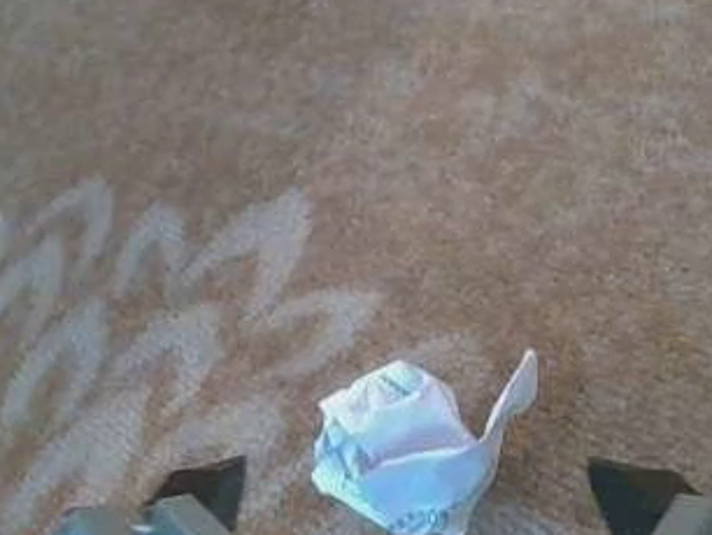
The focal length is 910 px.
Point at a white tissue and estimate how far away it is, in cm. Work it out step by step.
Position in the image: (399, 454)
Opposite edges: (315, 445), (501, 445)
Size in the image = 501 - 315 = 186 px
Physical size ~ 4.9 cm
Depth = focal length * physical size / size in the image = 910 * 4.9 / 186 = 24.0 cm
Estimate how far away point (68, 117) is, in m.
0.422
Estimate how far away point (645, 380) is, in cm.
25.2
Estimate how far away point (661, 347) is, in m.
0.256
